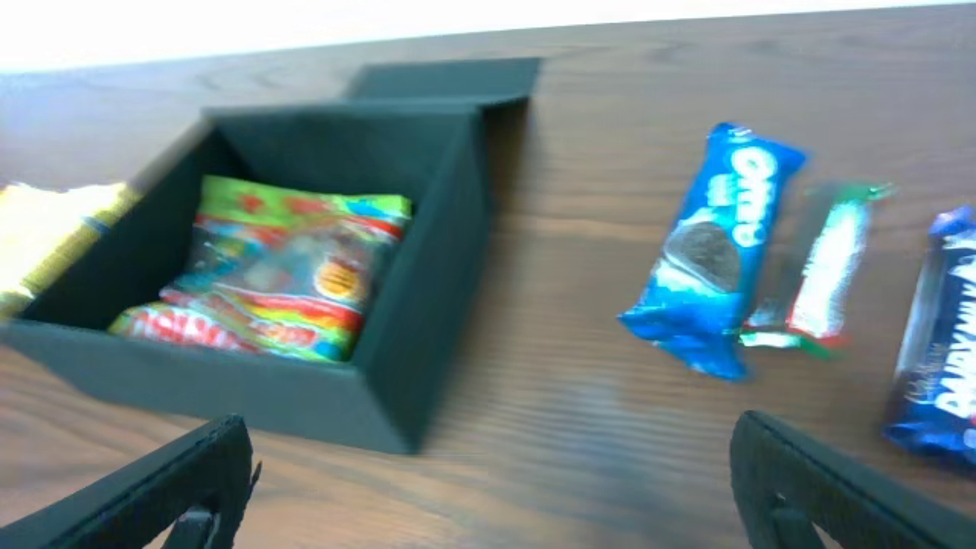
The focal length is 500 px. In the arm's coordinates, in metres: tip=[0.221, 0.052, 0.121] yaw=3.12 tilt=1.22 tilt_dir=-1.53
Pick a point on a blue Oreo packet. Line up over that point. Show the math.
Blue Oreo packet: pixel (687, 314)
Going straight down, the gripper lands: below the image
Gap right in the image ≈ 0.076 m
Gap up in the image ≈ 0.104 m
Image right, in the arm's axes = (cos(yaw), sin(yaw)) = (cos(3.12), sin(3.12)) = (-1.000, 0.022)
Image up, in the arm's axes = (-sin(yaw), cos(yaw)) = (-0.022, -1.000)
Move = gap right · image right + gap up · image up = 0.076 · (-1.000, 0.022) + 0.104 · (-0.022, -1.000) = (-0.078, -0.102) m
Goal = tip + move = (0.221, 0.052) + (-0.078, -0.102) = (0.143, -0.050) m
Distance to move = √((-0.078)² + (-0.102)²) = 0.128 m
Lined up already (within 0.02 m)? 0.128 ≥ 0.02, so no
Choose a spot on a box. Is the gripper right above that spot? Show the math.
Box: pixel (398, 145)
Going straight down, the gripper lands: below the image
Gap right in the image ≈ -0.069 m
Gap up in the image ≈ 0.242 m
Image right, in the arm's axes = (cos(yaw), sin(yaw)) = (cos(3.12), sin(3.12)) = (-1.000, 0.022)
Image up, in the arm's axes = (-sin(yaw), cos(yaw)) = (-0.022, -1.000)
Move = gap right · image right + gap up · image up = -0.069 · (-1.000, 0.022) + 0.242 · (-0.022, -1.000) = (0.064, -0.244) m
Goal = tip + move = (0.221, 0.052) + (0.064, -0.244) = (0.285, -0.192) m
Distance to move = √(0.064² + (-0.244)²) = 0.252 m
Lined up (within 0.02 m)? 0.252 ≥ 0.02, so no
